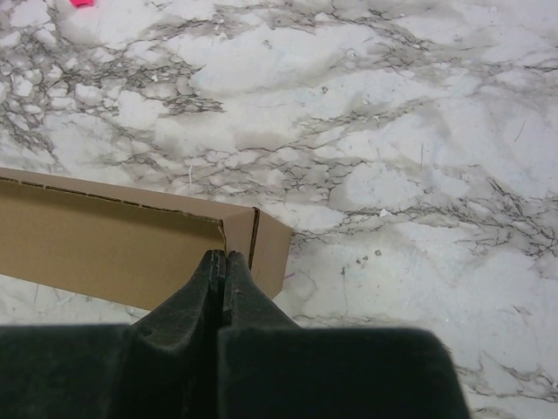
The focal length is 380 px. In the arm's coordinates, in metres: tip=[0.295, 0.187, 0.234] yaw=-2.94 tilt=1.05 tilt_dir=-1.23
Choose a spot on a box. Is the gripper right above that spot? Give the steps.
Box: pixel (109, 242)
Going straight down, the gripper lands at: (290, 268)
Offset right in the image ≈ -0.076 m
Offset up in the image ≈ 0.012 m
Image right, in the arm's axes = (cos(yaw), sin(yaw)) = (cos(-2.94), sin(-2.94)) = (-0.980, -0.200)
Image up, in the arm's axes = (-sin(yaw), cos(yaw)) = (0.200, -0.980)
Move = offset right · image right + offset up · image up = -0.076 · (-0.980, -0.200) + 0.012 · (0.200, -0.980) = (0.077, 0.003) m
New position = tip + move = (0.295, 0.187) + (0.077, 0.003) = (0.372, 0.190) m
Length of the move = √(0.077² + 0.003²) = 0.077 m
Lined up (within 0.02 m)? 0.077 ≥ 0.02, so no
